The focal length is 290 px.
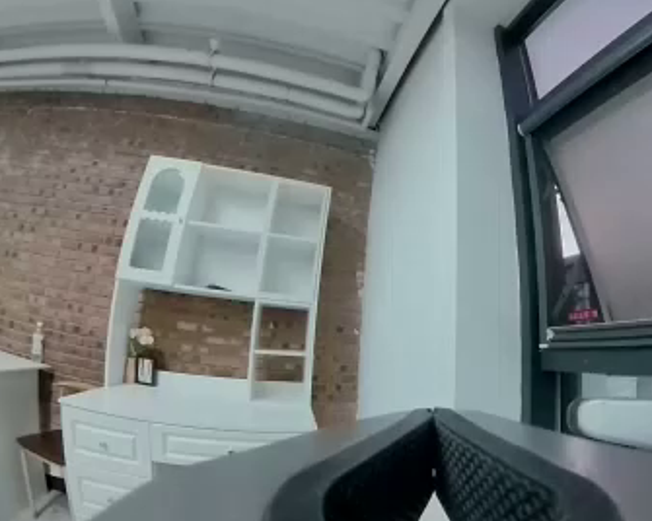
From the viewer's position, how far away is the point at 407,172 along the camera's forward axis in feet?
4.321

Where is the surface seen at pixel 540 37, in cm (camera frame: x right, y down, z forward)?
(92.0, -111.8, 95.4)

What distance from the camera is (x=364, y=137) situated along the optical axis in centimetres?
214.4

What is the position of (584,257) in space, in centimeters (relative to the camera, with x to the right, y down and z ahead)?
(83.3, -1.7, 70.9)

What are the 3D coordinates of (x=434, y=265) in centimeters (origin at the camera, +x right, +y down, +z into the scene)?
(34.5, 1.5, 89.6)

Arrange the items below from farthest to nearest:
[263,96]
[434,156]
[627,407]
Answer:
[263,96] → [434,156] → [627,407]

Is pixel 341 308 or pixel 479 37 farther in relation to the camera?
pixel 341 308

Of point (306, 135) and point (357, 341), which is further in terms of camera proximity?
point (306, 135)

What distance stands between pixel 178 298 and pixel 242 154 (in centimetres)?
98.1

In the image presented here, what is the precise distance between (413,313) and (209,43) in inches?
80.73

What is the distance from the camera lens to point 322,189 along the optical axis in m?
1.671

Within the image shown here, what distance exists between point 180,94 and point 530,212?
2.249 meters

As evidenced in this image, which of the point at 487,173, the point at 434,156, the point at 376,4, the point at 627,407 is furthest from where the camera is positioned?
the point at 376,4

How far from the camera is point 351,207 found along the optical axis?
2023 millimetres

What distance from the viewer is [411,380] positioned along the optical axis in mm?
957

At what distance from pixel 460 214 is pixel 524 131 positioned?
0.468 m

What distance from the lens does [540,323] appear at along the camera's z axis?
2.296 feet

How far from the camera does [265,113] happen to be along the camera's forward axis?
206.2 cm

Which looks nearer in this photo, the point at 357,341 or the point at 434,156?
the point at 434,156

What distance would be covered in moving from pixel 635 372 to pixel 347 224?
5.790 ft

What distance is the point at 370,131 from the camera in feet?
6.955

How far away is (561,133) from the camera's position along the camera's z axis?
79.5 centimetres

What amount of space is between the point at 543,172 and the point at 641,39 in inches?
21.31
